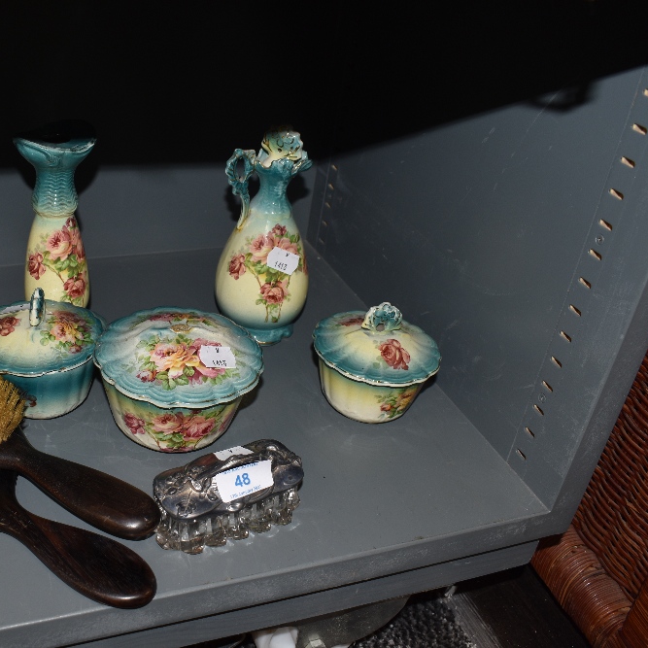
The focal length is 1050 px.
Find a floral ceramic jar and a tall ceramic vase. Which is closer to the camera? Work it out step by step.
Floral ceramic jar: at (176, 376), depth ≈ 71.2 cm
Tall ceramic vase: at (265, 241), depth ≈ 81.6 cm
Compare the depths: 71.2 < 81.6
Closer to the camera: floral ceramic jar
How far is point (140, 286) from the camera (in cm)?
94.9
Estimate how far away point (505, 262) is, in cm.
72.5
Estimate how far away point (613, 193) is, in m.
0.62
